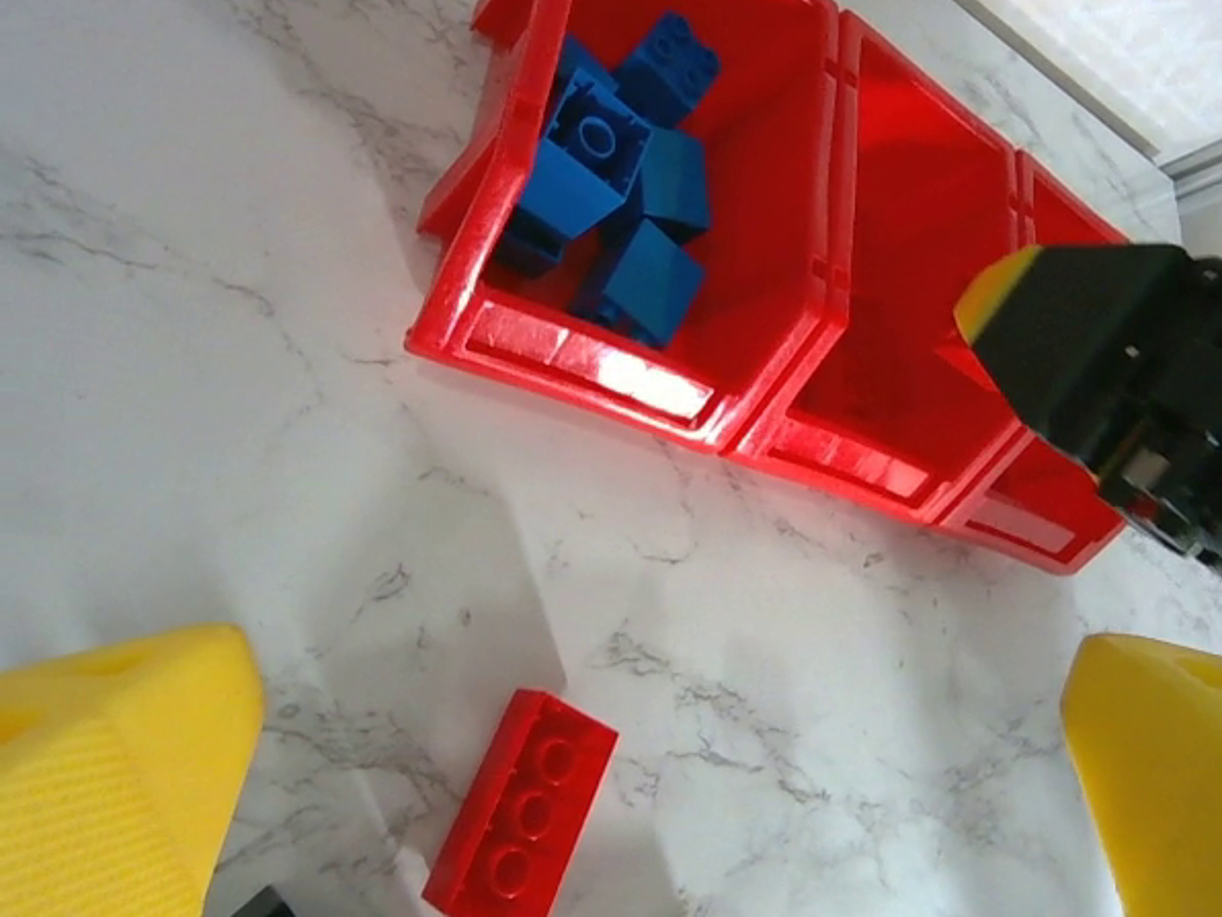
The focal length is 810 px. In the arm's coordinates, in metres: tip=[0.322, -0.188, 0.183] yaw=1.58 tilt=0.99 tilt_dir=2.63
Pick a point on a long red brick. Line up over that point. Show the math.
Long red brick: pixel (523, 799)
Going straight down, the gripper lands at: (300, 659)
Gap right in the picture ≈ 0.063 m
Gap up in the picture ≈ -0.038 m
Picture right, in the arm's axes = (cos(yaw), sin(yaw)) = (cos(1.58), sin(1.58)) = (-0.009, 1.000)
Picture up, in the arm's axes = (-sin(yaw), cos(yaw)) = (-1.000, -0.009)
Move = gap right × picture right + gap up × picture up = 0.063 × (-0.009, 1.000) + (-0.038) × (-1.000, -0.009) = (0.037, 0.063) m
Goal = tip + move = (0.322, -0.188) + (0.037, 0.063) = (0.359, -0.125) m
Length of the move = √(0.037² + 0.063²) = 0.073 m
Lined up before moving (within 0.02 m)? 0.073 ≥ 0.02, so no
